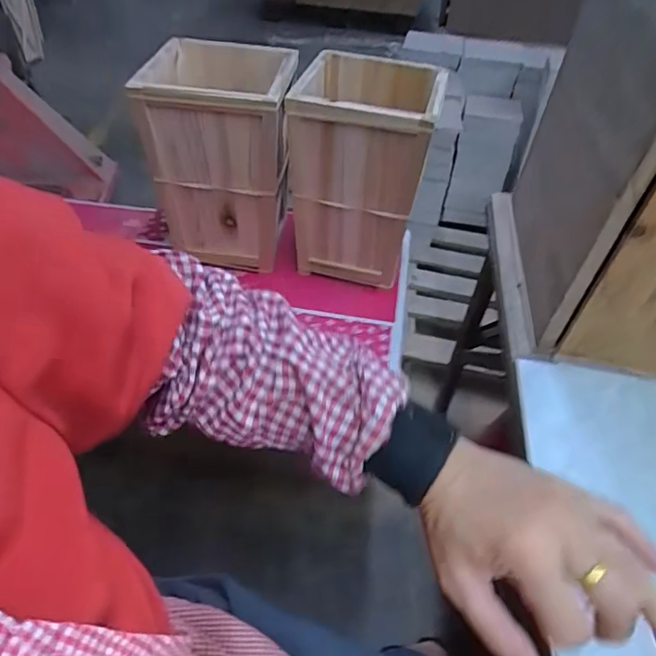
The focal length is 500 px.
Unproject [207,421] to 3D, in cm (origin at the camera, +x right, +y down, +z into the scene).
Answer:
(-8.0, 6.3, 33.4)

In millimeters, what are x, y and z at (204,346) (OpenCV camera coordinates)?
(-76, 12, 309)

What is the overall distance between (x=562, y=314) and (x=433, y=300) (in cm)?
97.6

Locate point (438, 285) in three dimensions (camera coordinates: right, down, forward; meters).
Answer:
(0.344, -0.132, 1.567)

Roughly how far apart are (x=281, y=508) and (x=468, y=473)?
2.781 ft

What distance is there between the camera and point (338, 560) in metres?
1.064

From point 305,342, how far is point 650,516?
0.388 m

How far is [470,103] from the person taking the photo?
162.5cm

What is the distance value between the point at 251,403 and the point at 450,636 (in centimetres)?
87.4

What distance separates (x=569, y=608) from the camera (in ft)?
0.837

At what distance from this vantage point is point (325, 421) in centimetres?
31.6

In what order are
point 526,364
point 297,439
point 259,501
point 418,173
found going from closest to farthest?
point 297,439 → point 526,364 → point 418,173 → point 259,501

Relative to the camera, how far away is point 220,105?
2.596ft

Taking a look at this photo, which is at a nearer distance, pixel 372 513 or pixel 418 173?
pixel 418 173

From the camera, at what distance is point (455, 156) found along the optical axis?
166.6cm

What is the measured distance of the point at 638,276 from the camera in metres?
0.499

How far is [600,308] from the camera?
1.754 feet

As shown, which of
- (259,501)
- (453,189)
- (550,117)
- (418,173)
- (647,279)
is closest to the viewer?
(647,279)

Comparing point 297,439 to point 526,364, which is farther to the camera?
point 526,364

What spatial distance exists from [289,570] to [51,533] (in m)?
0.966

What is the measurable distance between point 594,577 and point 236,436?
216 millimetres

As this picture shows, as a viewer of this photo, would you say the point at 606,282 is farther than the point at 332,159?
No

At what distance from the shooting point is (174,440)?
1.020 metres
